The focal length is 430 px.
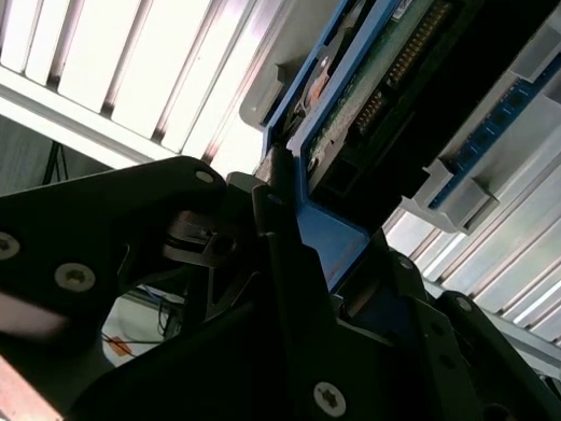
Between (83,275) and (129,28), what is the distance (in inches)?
10.32

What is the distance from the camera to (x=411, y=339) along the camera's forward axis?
0.09 m

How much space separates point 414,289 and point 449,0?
71 mm

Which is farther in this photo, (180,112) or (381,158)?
(180,112)

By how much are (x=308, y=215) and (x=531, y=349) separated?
0.43 meters

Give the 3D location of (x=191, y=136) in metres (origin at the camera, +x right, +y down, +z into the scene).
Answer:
(-0.067, -0.056, 0.324)

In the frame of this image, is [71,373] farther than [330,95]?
No

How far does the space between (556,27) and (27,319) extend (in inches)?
7.61

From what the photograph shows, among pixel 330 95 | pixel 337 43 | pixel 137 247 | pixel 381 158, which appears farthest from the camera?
pixel 337 43

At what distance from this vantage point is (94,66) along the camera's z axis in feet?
0.98

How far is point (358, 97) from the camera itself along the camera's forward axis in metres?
0.12

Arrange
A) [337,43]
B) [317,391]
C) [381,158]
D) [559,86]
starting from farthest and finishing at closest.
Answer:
[559,86] > [337,43] > [381,158] > [317,391]

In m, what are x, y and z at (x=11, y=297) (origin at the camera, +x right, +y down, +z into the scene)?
(-0.040, 0.013, 0.062)

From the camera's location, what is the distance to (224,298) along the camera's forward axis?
4.11 inches

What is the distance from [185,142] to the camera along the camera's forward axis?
12.88 inches

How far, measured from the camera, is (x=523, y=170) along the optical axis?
0.33 m

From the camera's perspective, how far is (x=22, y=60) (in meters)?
0.30

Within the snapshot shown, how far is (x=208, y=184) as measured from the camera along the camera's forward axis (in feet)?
0.35

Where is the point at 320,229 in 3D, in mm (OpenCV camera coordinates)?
(12, 6, 125)

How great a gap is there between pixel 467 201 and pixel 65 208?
0.31 m

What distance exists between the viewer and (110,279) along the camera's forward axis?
7.2 centimetres

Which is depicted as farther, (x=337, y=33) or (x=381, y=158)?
(x=337, y=33)
